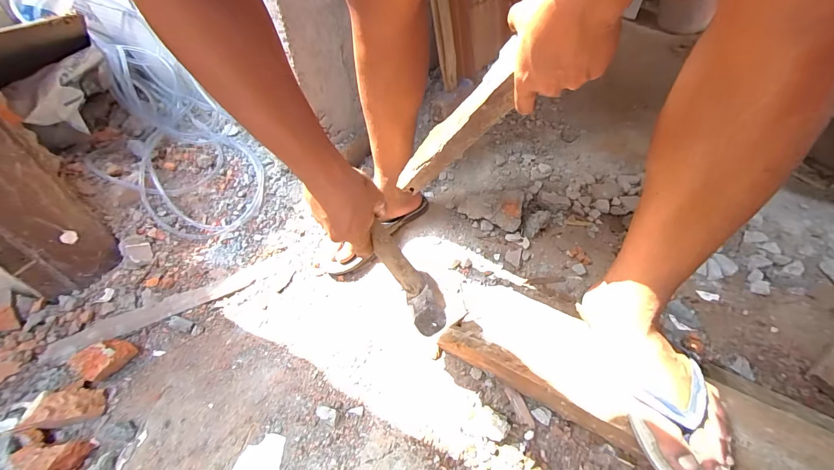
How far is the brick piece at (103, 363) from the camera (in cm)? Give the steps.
Opposite edges: (75, 375), (130, 342)
Real size ≈ 9.7 cm
Apparent size = √((130 - 75)² + (375 - 342)²) = 64 px
Focal length ≈ 360 px
Distance from the camera = focal length · real size / apparent size = 360 · 9.7 / 64 = 54.6 cm
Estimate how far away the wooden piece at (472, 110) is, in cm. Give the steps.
Opposite edges: (518, 44), (396, 186)
Real size ≈ 25.6 cm
Apparent size = √((518 - 396)² + (186 - 44)²) = 187 px
Distance from the camera = focal length · real size / apparent size = 360 · 25.6 / 187 = 49.3 cm
